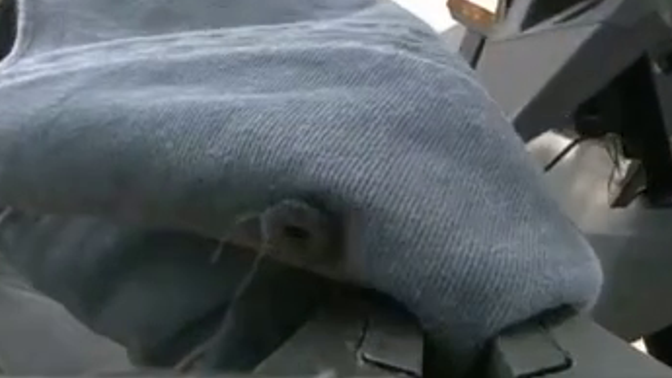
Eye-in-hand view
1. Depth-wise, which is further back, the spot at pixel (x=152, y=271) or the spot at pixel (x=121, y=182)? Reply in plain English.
The spot at pixel (x=152, y=271) is deeper.
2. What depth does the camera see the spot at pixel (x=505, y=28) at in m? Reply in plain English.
Roughly 0.140 meters.
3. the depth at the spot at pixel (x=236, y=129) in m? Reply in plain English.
Its depth is about 0.082 meters.
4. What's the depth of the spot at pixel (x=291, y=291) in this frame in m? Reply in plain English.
Roughly 0.096 meters.
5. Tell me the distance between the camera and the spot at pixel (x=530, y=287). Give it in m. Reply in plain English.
Around 0.074 meters.
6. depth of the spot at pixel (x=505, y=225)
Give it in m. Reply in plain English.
I'd say 0.077 meters.
